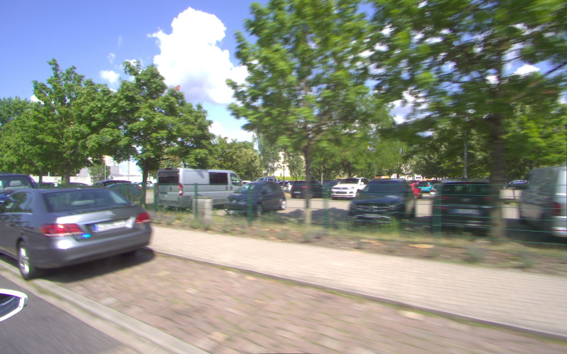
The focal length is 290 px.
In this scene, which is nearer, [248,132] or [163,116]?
[248,132]

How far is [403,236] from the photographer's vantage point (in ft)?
25.3

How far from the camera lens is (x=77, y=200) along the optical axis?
5.03 m

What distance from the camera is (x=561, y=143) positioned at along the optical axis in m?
17.1

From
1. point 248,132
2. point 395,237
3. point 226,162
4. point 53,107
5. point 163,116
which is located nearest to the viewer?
point 395,237

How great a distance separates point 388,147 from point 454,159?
15.1 metres

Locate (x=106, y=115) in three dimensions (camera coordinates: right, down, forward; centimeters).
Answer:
(-777, -283, 1269)

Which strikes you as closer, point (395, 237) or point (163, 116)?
point (395, 237)

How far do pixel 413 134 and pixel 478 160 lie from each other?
1598cm

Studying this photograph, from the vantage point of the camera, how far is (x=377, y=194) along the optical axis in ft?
21.5

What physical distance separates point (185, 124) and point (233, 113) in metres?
9.11

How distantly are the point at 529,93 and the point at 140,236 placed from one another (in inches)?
330

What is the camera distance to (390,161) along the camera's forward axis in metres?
23.1

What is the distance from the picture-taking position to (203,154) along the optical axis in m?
14.1

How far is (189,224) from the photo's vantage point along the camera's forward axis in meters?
8.41

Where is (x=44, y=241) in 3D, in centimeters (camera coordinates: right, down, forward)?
(-362, 85, 438)

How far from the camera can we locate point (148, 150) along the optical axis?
13161 mm

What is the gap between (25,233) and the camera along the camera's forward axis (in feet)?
14.9

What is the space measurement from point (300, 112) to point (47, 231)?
212 inches

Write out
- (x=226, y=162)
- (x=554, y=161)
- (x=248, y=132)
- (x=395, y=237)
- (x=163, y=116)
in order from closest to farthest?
(x=395, y=237) < (x=248, y=132) < (x=163, y=116) < (x=554, y=161) < (x=226, y=162)

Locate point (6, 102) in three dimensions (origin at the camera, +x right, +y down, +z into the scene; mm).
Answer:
(-36455, -10084, 38138)

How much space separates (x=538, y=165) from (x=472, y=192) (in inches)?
775

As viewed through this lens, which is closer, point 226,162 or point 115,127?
point 115,127
